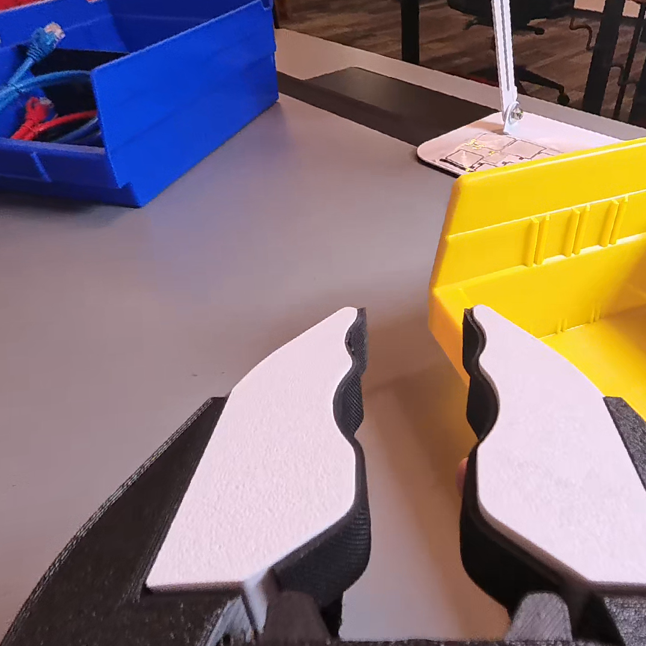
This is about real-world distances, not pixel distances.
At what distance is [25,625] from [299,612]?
33mm

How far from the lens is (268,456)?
0.084m

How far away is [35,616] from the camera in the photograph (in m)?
0.066

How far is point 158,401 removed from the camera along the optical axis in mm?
269

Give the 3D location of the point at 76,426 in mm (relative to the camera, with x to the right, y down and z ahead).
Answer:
(-115, 52, 265)

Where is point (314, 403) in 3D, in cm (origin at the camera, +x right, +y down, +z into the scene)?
(0.0, 1.6, 9.4)

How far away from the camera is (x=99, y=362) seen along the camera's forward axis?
11.76 inches

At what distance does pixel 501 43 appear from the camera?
406 mm

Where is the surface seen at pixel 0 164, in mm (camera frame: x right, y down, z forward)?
(-234, -118, 432)

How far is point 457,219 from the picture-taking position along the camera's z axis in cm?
20.5

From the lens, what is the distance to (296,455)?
0.083 meters

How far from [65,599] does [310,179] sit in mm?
410

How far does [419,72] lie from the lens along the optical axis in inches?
25.83

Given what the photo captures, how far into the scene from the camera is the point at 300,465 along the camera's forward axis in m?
0.080
